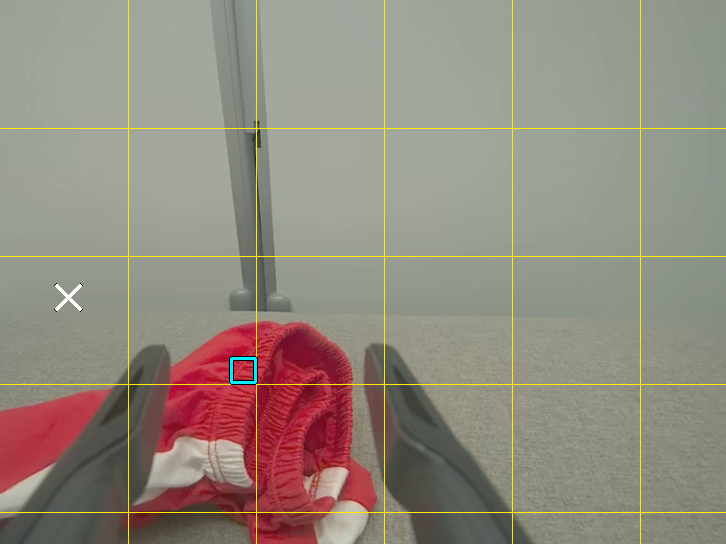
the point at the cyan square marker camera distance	240mm
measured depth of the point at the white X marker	790mm
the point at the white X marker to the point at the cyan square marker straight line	723mm
